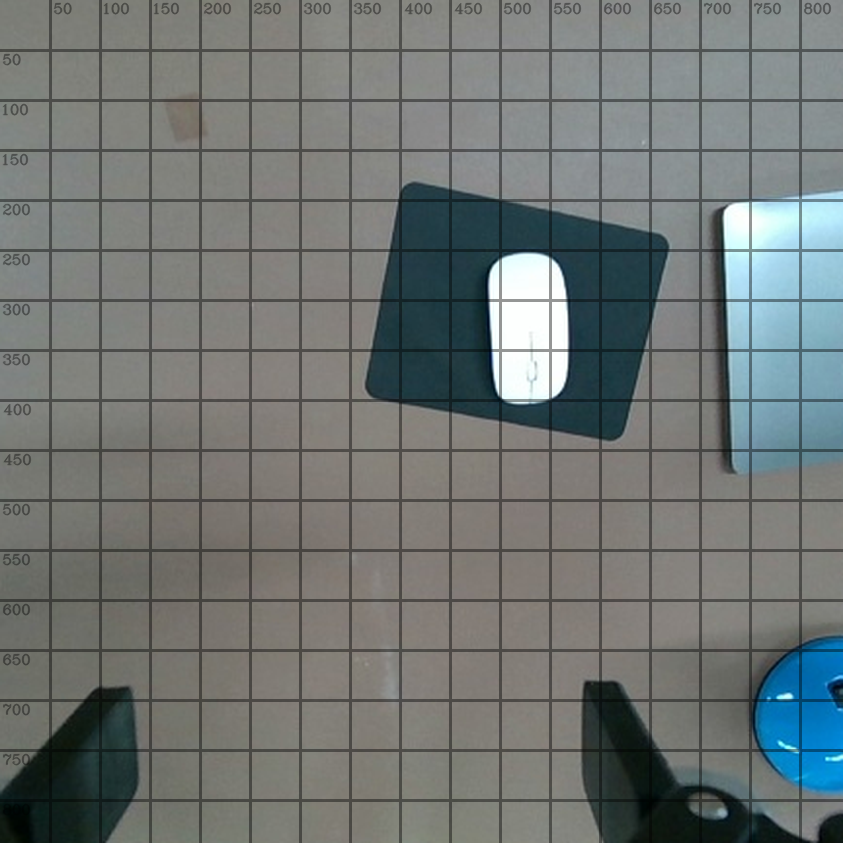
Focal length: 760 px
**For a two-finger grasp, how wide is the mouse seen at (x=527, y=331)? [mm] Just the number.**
58

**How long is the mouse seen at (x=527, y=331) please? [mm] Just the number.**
112

